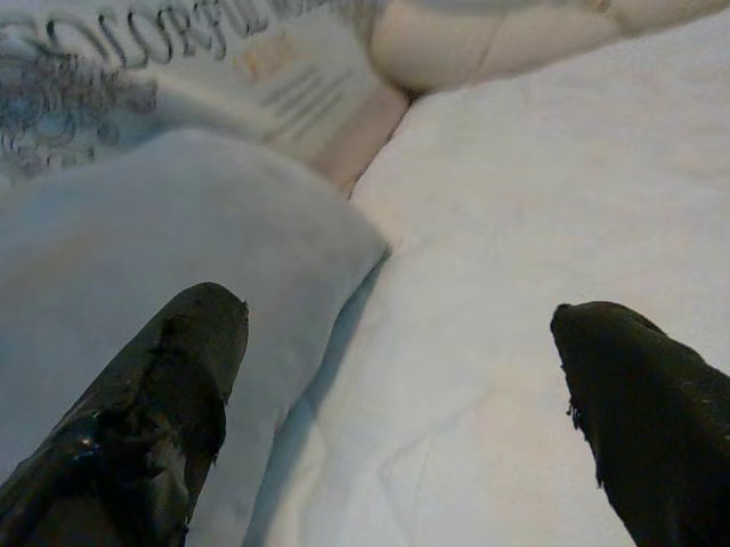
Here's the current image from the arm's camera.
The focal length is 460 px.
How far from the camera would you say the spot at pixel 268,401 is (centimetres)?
About 30.0 cm from the camera.
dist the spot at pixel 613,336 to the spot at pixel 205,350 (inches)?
Roughly 2.8 in in a straight line.
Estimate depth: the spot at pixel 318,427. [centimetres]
32.4 cm or so.
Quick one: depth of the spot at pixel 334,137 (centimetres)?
The camera is 74.2 cm from the spot at pixel 334,137.
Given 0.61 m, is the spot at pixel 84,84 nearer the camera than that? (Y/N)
Y
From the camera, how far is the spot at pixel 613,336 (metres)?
Estimated at 0.083 m.
